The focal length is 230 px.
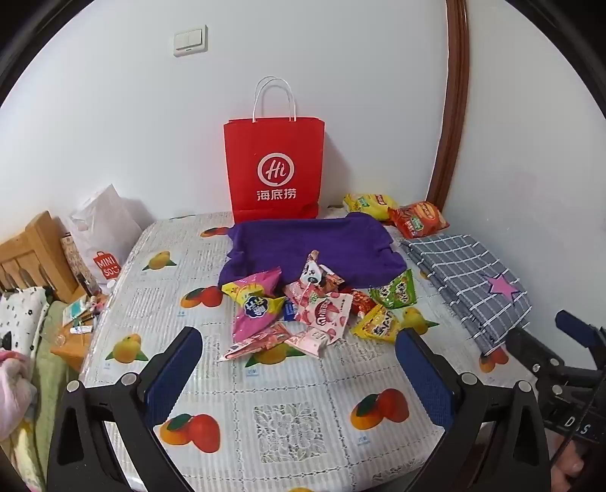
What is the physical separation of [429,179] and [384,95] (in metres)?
0.36

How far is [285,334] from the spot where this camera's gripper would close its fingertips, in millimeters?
213

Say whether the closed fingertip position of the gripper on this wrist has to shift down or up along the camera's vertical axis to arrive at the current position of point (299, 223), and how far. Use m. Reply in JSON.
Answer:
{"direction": "up", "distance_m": 0.129}

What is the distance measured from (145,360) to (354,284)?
38.1cm

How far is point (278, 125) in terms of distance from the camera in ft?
1.45

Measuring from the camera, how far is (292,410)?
0.25 m

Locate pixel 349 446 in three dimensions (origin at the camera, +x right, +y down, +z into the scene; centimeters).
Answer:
(5.9, 21.6, 20.6)

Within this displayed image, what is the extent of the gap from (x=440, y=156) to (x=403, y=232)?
37.6cm

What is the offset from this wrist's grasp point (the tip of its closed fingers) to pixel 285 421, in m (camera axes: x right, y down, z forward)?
(-0.017, 0.157, 0.103)

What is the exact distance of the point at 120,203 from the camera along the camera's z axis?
0.50m

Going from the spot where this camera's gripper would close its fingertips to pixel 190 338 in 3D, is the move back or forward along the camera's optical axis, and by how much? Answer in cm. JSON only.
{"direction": "back", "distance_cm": 4.1}

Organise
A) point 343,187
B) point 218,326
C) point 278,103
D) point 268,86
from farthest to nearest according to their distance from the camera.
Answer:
point 343,187 → point 278,103 → point 268,86 → point 218,326

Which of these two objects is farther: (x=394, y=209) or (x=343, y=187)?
(x=343, y=187)

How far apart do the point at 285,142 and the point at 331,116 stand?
19.6 cm

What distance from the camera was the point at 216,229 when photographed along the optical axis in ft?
1.92

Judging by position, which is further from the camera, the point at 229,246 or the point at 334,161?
the point at 334,161

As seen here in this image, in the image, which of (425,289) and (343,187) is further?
(343,187)

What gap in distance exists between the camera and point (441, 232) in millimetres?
624

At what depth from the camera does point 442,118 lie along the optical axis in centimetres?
57.1

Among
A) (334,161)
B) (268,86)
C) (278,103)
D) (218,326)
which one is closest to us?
(218,326)

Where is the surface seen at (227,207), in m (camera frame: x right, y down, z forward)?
(-0.217, -0.167, 0.667)

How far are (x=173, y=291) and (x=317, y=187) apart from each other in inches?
16.14

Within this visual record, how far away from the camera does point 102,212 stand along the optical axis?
0.44 metres

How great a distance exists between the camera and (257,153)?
47.4 cm

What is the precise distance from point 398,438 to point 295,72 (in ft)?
2.47

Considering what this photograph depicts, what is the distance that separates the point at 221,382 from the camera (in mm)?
269

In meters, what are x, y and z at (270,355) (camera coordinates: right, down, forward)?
(-0.040, 0.132, 0.312)
